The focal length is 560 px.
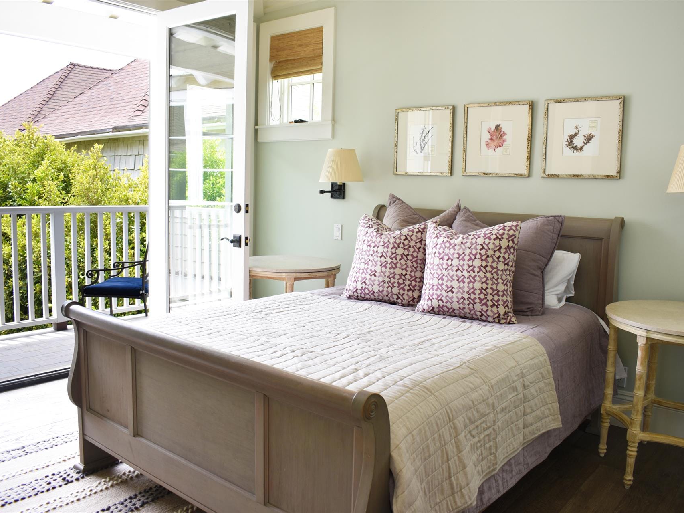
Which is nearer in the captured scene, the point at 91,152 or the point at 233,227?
the point at 233,227

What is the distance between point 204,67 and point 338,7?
984mm

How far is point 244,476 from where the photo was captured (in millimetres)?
1672

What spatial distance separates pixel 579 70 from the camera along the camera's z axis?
2.79 meters

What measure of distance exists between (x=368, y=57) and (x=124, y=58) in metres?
6.20

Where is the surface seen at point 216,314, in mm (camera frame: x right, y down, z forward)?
(-539, 248, 2430)

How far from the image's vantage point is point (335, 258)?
3.88 metres

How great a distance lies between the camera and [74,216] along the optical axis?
4721 millimetres

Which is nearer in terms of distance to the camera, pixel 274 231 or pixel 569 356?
pixel 569 356

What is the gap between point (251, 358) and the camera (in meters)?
1.79

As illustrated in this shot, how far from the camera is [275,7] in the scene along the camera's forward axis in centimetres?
405

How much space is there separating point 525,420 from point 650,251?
1228mm

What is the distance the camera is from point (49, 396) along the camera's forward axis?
3151mm

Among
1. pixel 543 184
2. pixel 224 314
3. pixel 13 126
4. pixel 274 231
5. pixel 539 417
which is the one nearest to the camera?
pixel 539 417

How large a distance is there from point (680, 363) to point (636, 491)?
723 millimetres

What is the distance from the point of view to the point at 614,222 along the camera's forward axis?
2663 mm

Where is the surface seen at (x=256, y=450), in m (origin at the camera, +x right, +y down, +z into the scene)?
(-0.24, 0.55, 1.61)

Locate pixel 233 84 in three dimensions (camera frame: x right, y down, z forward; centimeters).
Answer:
(-63, -99, 327)

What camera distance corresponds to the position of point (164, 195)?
11.7 ft

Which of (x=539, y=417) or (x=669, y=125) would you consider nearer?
(x=539, y=417)

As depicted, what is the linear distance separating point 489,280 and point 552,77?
1.21 metres

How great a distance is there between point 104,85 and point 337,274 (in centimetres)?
662

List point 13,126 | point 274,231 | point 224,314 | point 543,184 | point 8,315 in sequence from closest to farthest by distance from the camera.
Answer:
point 224,314 < point 543,184 < point 274,231 < point 8,315 < point 13,126
